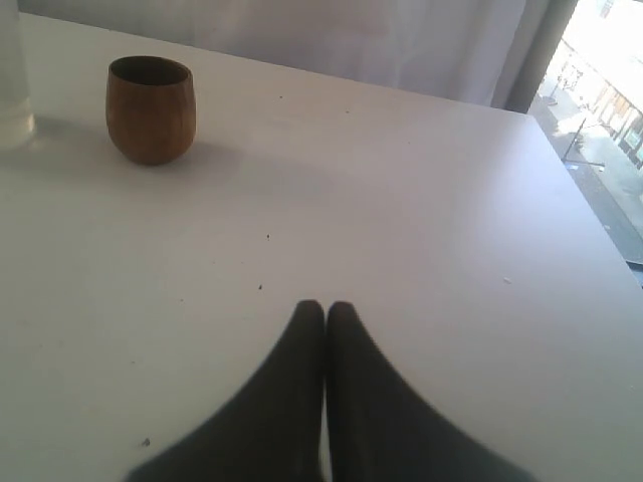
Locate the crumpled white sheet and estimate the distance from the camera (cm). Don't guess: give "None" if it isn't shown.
None
